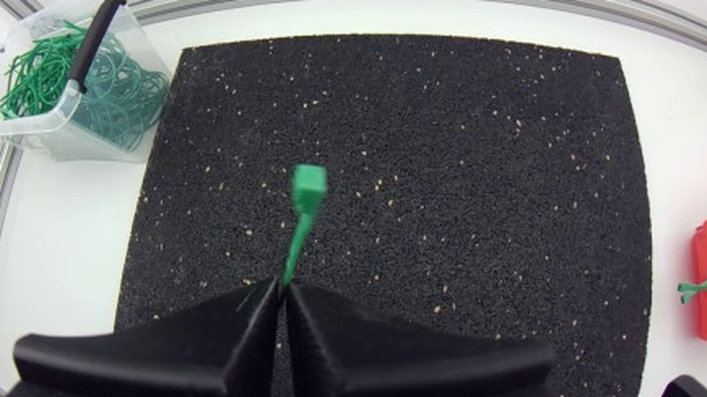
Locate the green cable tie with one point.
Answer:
(301, 231)

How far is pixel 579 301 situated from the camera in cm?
30.8

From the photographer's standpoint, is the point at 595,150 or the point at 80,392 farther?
the point at 595,150

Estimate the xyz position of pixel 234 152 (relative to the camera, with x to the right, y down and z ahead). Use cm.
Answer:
(-13.1, -5.2, 39.3)

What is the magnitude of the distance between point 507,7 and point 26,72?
0.659 meters

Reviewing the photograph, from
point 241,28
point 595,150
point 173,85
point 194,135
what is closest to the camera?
point 595,150

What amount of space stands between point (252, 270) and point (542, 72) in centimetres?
39.2

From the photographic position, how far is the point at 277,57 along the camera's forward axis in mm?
424

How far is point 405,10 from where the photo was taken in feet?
1.436

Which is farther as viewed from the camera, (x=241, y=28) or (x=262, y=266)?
(x=241, y=28)

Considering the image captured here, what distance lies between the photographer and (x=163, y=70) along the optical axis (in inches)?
16.68

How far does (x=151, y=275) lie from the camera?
361mm

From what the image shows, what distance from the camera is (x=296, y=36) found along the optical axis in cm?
43.0

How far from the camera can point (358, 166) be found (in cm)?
37.1

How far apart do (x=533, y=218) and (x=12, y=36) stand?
2.401 feet

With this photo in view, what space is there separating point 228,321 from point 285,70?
15.71 inches

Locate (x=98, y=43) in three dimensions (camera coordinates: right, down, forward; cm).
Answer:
(-24.0, -15.2, 27.1)

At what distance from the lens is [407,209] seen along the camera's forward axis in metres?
0.354
